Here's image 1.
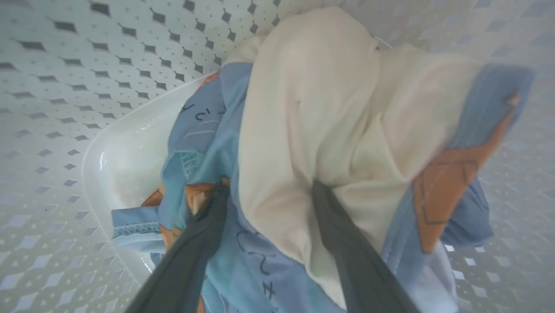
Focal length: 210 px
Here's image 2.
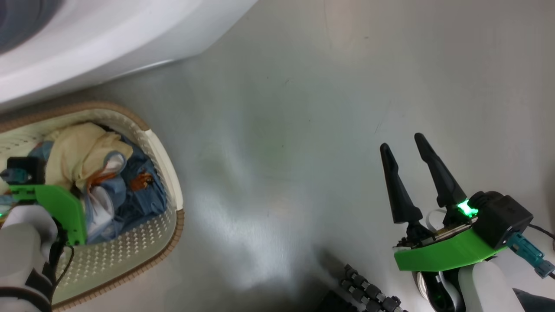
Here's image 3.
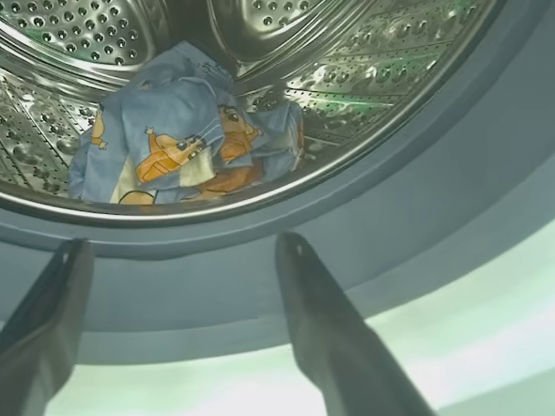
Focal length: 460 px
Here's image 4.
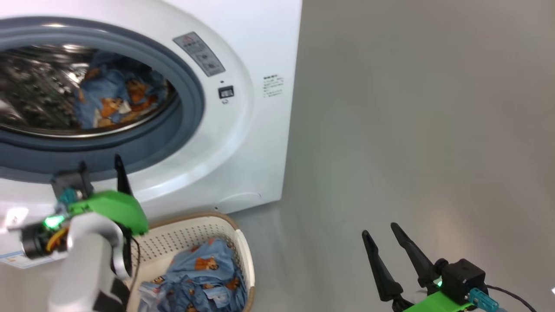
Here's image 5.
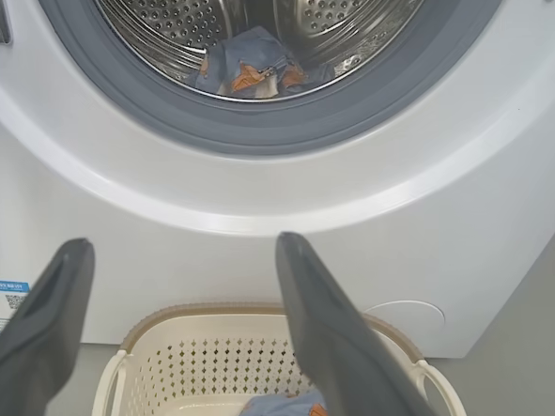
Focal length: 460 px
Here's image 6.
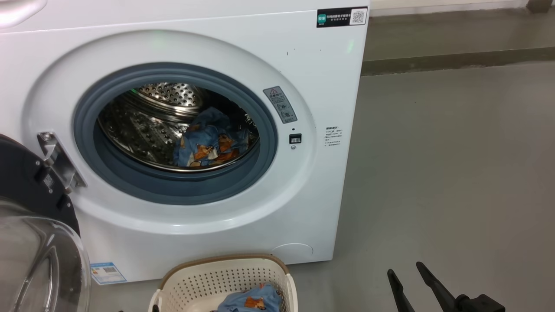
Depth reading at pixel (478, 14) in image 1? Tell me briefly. About 14.8 cm from the camera.
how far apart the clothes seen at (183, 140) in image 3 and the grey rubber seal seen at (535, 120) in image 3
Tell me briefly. Around 18.9 cm, point to point.
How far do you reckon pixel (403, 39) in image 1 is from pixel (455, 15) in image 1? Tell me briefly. That's roughly 4.7 cm.
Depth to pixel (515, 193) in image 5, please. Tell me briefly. 42.3 cm from the camera.
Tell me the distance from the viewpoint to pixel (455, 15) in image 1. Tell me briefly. Pixel (455, 15) in image 1 sits about 14.6 cm away.
